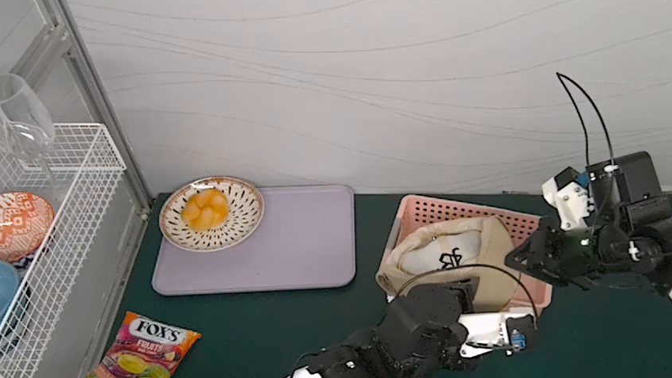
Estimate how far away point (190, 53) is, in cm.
100.7
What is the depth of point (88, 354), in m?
1.046
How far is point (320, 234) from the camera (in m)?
1.155
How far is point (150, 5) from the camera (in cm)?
94.2
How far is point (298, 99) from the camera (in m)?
1.077
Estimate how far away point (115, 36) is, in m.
0.983
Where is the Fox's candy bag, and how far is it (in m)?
(146, 349), 0.982 m
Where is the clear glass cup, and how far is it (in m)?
(22, 127), 0.697 m
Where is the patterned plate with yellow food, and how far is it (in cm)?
(203, 214), 115.5 cm
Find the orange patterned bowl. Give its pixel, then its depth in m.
(10, 226), 0.728 m
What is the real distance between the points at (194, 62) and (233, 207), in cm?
30.9
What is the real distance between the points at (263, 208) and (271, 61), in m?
0.287
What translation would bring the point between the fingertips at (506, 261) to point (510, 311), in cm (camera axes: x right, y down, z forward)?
-1.9, 5.4, -12.2
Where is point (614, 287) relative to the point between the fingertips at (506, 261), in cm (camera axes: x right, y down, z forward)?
10.3, 2.8, -11.4
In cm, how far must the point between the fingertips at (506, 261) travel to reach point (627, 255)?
22.4
